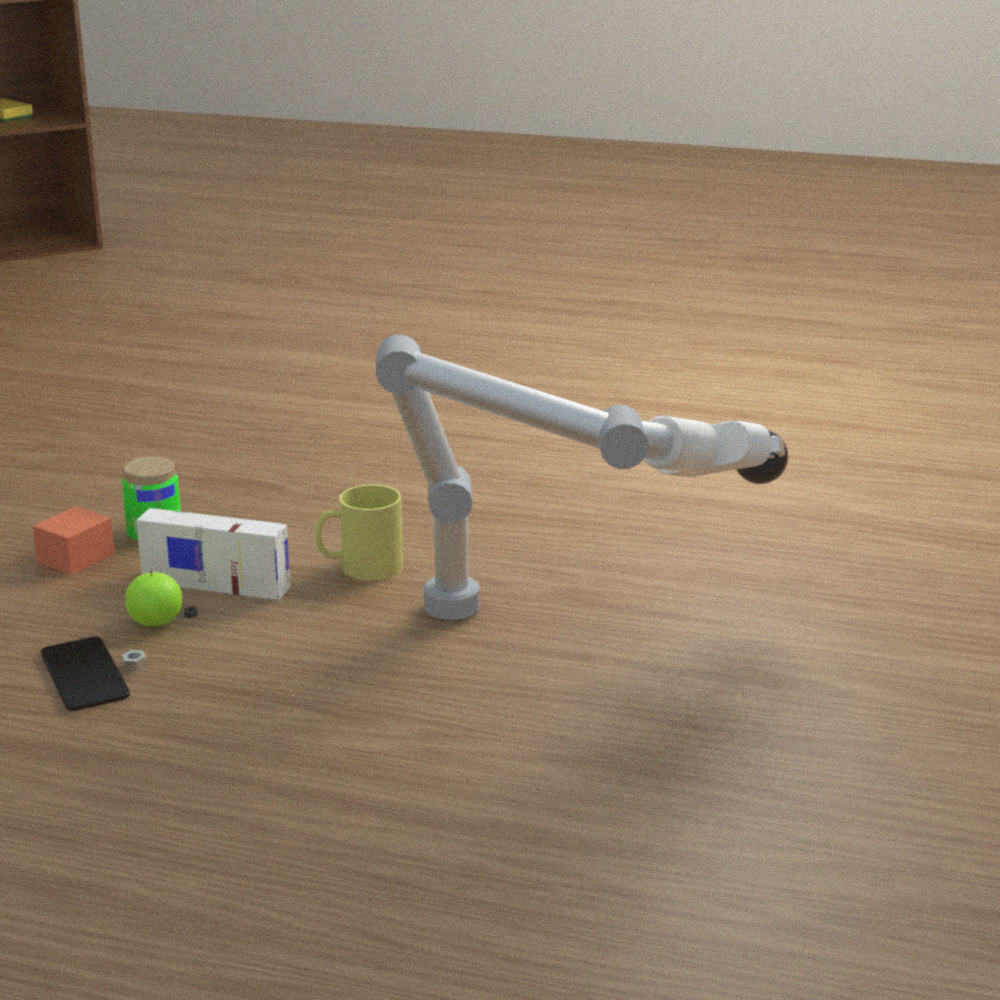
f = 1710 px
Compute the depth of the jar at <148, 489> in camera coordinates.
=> 7.6 feet
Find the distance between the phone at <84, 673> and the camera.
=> 6.6 feet
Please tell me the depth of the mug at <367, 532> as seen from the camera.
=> 7.3 feet
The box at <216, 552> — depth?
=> 7.2 feet
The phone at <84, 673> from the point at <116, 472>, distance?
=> 2.1 feet
